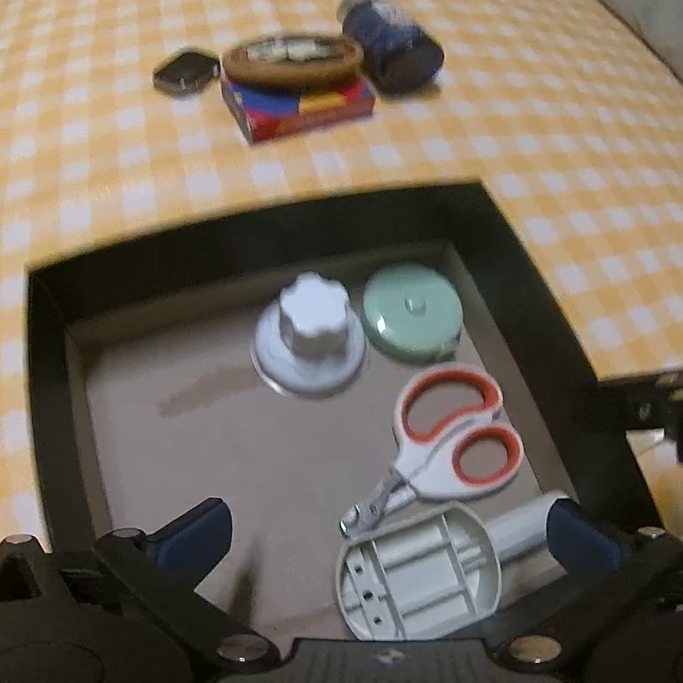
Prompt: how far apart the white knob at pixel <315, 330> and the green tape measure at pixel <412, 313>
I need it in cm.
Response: 5.8 centimetres

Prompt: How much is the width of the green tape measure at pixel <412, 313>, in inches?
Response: 2.0 inches

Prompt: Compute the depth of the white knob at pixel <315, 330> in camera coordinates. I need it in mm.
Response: 195 millimetres

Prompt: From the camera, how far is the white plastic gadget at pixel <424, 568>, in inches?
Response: 7.5 inches

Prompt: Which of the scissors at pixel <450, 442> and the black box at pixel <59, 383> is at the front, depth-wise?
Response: the black box

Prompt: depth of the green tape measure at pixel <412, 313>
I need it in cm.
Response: 23.4 centimetres

